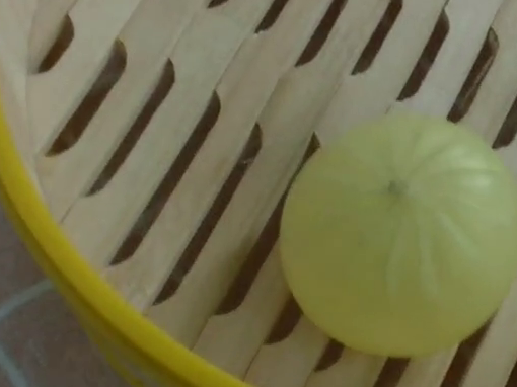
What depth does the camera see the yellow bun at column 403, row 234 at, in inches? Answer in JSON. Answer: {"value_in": 7.5}
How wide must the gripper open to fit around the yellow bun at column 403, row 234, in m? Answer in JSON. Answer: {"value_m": 0.058}
